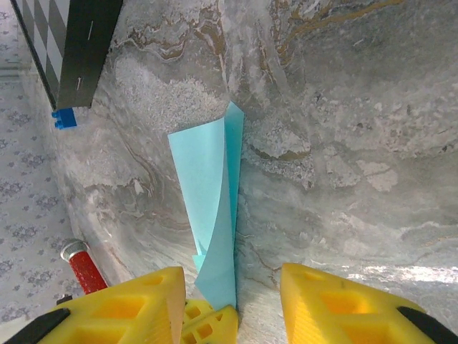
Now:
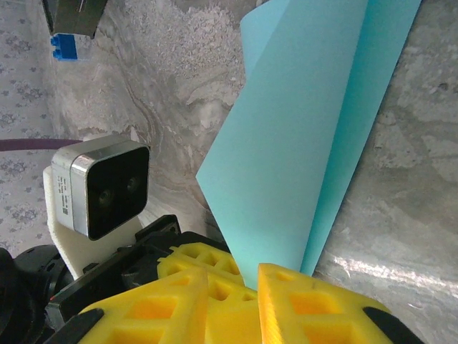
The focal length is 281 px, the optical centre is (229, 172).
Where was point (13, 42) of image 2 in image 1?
[14, 117]
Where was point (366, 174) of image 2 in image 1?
[326, 194]
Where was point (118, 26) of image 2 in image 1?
[112, 96]
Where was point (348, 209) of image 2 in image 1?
[320, 223]
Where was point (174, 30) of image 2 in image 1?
[160, 97]
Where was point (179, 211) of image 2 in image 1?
[189, 248]
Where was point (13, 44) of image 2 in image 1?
[14, 118]
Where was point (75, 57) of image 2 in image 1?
[75, 124]
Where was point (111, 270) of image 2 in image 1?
hidden
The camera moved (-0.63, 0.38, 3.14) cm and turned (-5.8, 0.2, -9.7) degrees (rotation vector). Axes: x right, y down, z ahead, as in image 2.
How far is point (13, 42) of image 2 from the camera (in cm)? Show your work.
Match in image 1: (14, 117)
Lens distortion: small
With the camera's turn undone = (14, 117) rotated by (5.8, -0.2, 9.7) degrees = (21, 49)
Shift in x = 21 - 13 = 8 px, too small to triangulate
Depth ~ 66.0 cm
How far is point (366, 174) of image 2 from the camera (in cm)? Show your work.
Match in image 1: (326, 194)
Lens distortion: small
With the camera's turn undone = (326, 194) rotated by (5.8, -0.2, 9.7) degrees = (322, 181)
Shift in x = 322 - 366 = -44 px
Pixels from centre = 322 - 229 = 93 px
Depth = (focal length * move right - pixels from centre * move ahead) / shift = (281 * (-0.63) - 93 * 3.14) / (-44) = (-177.03 - 292.02) / (-44) = -469.05 / (-44) = 10.7 cm
